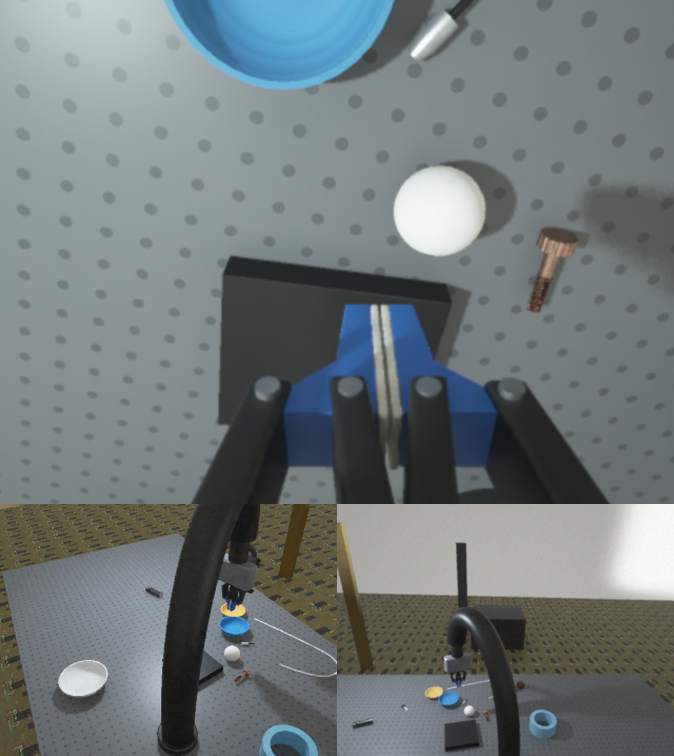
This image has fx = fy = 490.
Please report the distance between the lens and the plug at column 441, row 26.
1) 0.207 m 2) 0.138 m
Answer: 1
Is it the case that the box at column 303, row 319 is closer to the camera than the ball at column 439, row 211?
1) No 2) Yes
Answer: 1
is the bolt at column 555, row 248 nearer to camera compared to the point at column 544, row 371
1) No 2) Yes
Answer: 2
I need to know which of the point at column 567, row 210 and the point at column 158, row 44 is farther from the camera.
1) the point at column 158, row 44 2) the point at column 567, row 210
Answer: 2
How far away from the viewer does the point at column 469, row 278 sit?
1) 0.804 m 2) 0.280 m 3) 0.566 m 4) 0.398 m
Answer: 2
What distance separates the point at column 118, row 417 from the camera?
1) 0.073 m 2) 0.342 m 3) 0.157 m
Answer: 2
